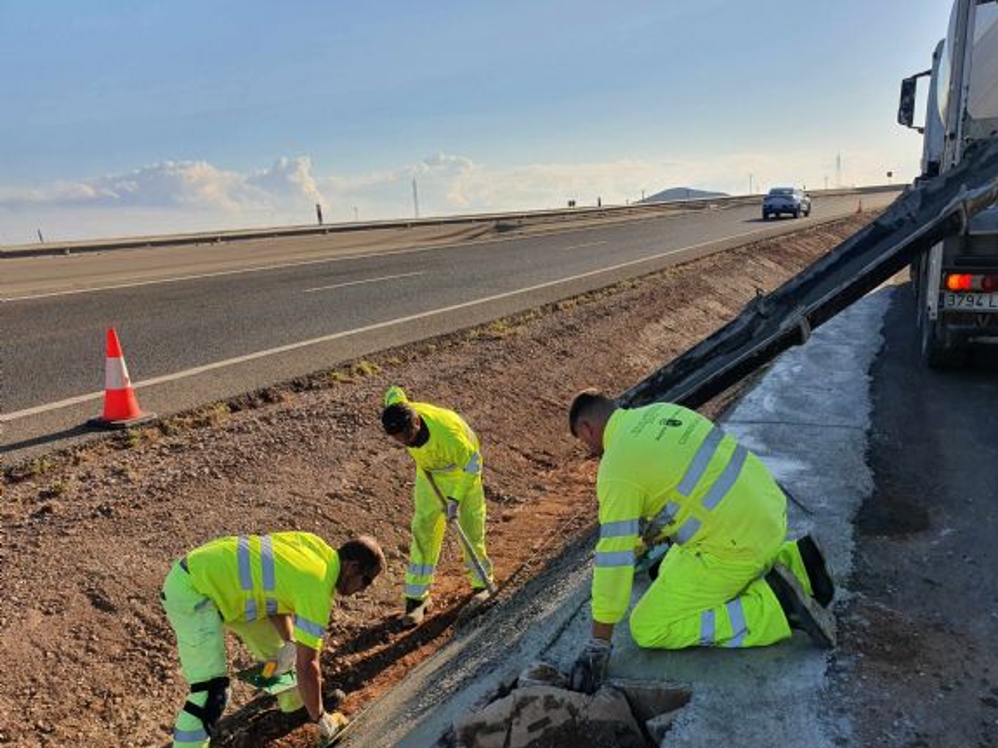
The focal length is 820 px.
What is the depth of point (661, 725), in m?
2.830
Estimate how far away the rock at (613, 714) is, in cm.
295.5
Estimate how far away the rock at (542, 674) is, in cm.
315.4
